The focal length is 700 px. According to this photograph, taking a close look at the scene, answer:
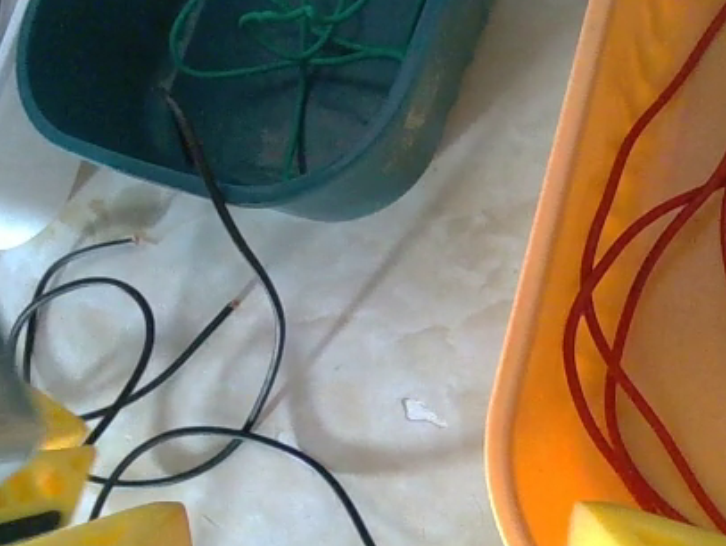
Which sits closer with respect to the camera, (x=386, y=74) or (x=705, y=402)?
(x=705, y=402)

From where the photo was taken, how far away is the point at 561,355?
0.19 meters

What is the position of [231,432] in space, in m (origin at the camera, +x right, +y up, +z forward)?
(-0.050, -0.061, 0.267)

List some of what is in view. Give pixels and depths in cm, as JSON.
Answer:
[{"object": "orange tray", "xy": [544, 304], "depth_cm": 17.5}]

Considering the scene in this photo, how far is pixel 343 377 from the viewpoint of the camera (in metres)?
0.26

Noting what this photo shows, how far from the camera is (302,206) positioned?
21.9 cm

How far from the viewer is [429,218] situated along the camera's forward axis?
256 mm

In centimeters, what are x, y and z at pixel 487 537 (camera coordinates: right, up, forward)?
(4.0, -8.5, 22.5)

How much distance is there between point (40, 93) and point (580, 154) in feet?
0.64

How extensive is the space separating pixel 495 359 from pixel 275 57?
15.5cm

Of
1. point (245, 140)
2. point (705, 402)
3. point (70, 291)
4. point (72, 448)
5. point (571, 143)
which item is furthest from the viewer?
point (70, 291)

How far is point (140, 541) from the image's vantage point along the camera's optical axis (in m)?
0.08

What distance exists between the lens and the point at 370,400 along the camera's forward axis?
0.25 metres

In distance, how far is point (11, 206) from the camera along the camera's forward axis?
0.969 feet

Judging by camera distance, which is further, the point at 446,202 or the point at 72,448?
the point at 446,202

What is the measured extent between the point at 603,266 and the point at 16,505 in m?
0.18

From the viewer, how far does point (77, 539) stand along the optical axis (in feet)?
0.26

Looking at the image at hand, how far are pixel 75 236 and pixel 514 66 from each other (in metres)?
0.21
